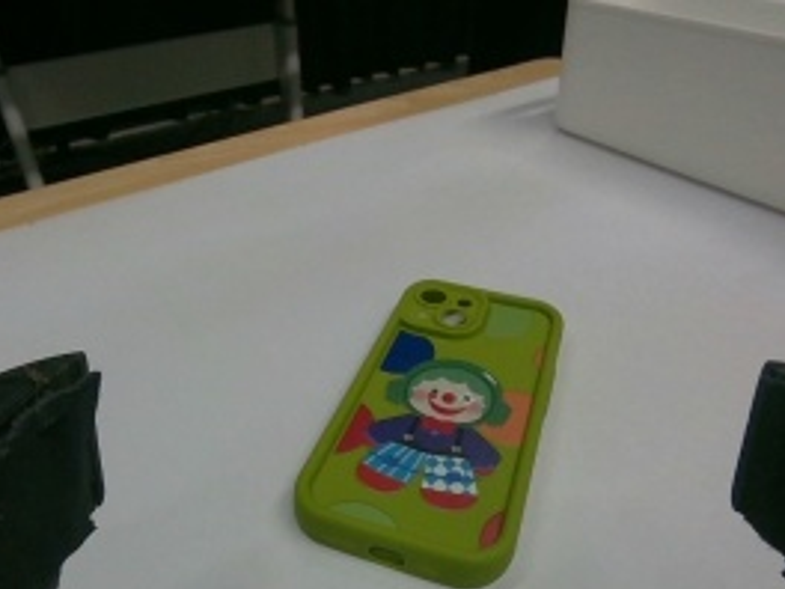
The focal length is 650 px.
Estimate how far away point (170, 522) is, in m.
0.22
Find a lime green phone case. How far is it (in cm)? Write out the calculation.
Position in the image: (411, 483)
Endpoints: (341, 405), (534, 453)
Size in the image = √((534 − 341)² + (453 − 405)²) = 199 px
Real size ≈ 7.4 cm
Depth = focal length × real size / size in the image = 650 × 7.4 / 199 = 24.2 cm
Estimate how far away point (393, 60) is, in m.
2.61
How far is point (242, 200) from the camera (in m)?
0.41
